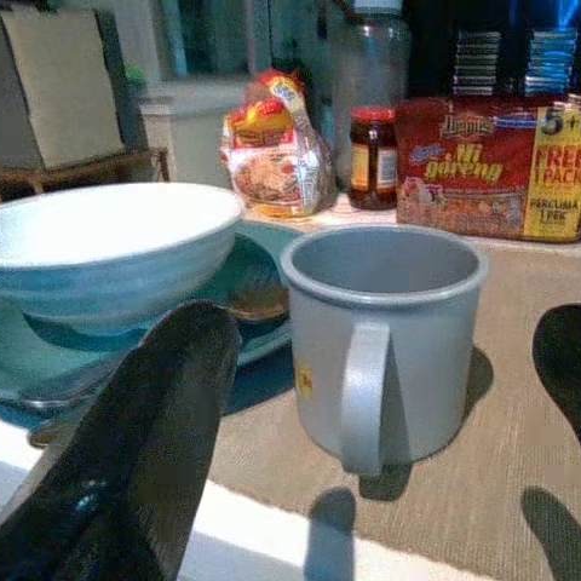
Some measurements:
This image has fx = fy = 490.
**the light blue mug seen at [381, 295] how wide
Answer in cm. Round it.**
7 cm

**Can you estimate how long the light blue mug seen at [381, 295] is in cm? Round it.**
11 cm

